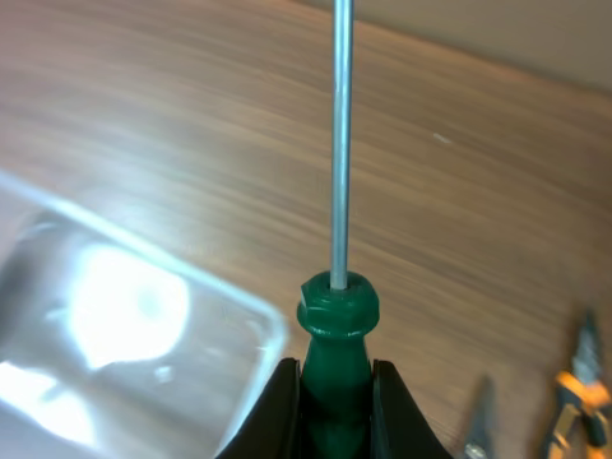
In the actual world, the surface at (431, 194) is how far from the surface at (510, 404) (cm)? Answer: 19.5 cm
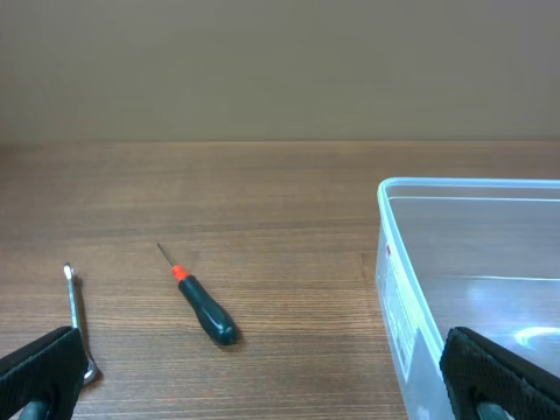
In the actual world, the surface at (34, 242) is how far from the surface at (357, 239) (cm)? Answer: 34.8 cm
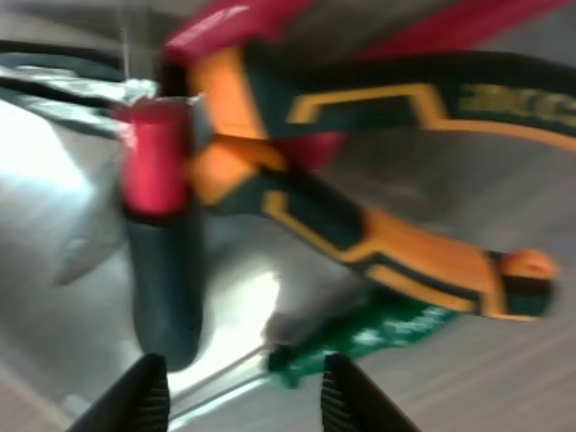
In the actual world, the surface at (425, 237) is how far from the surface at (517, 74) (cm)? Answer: 4.6 cm
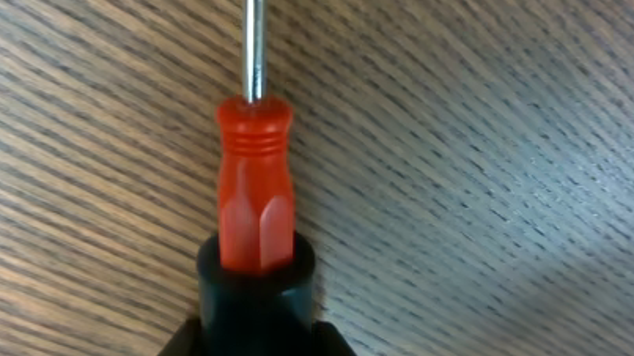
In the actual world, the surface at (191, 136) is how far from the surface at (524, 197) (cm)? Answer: 6.0 cm
